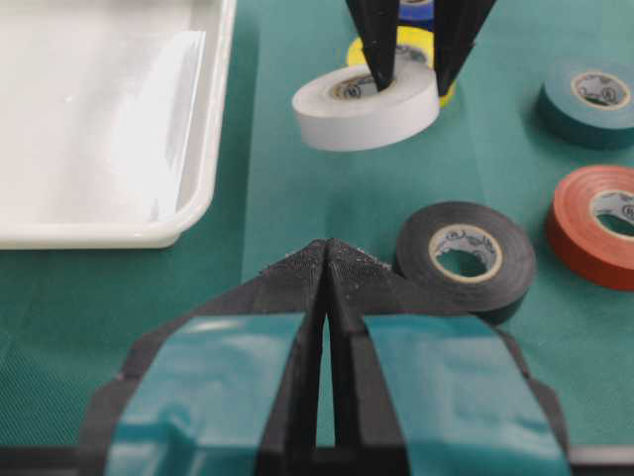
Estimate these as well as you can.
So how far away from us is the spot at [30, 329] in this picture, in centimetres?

30.8

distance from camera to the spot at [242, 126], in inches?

15.9

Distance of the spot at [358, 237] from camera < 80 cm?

Yes

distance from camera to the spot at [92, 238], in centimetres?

30.9

